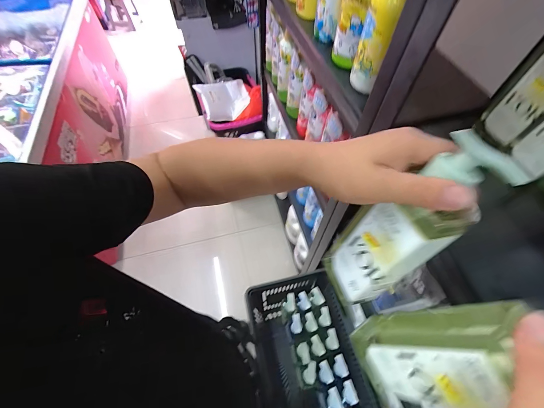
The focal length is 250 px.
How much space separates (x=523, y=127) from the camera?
0.401m

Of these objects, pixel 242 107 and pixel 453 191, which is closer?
pixel 453 191

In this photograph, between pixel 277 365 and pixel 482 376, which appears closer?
pixel 482 376

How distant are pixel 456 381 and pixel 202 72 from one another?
2064mm

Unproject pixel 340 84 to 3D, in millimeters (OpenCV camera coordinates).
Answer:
(166, -290, 615)

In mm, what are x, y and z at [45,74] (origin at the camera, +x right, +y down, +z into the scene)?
(-1372, -784, 1535)

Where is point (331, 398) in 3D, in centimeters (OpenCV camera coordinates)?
(17.5, 56.6, 74.1)

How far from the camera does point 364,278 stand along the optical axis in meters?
0.273

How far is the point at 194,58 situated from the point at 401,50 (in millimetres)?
1770

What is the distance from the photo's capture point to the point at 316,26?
0.647 metres

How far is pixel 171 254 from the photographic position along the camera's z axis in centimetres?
166.6

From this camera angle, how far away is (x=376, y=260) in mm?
257

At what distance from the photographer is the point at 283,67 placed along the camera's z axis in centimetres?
96.9

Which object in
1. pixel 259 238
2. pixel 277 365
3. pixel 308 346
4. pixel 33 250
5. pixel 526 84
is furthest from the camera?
pixel 259 238

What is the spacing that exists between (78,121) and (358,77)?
180.1 cm

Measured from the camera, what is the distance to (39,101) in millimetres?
1497

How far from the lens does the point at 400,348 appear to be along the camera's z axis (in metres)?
0.239

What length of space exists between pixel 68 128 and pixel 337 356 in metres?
1.794

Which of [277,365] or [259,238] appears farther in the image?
[259,238]

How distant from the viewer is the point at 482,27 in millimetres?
378

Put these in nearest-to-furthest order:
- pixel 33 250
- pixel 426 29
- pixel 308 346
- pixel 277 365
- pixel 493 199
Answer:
pixel 33 250 → pixel 426 29 → pixel 493 199 → pixel 308 346 → pixel 277 365

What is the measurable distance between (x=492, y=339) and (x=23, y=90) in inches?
91.81

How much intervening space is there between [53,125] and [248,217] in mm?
1345
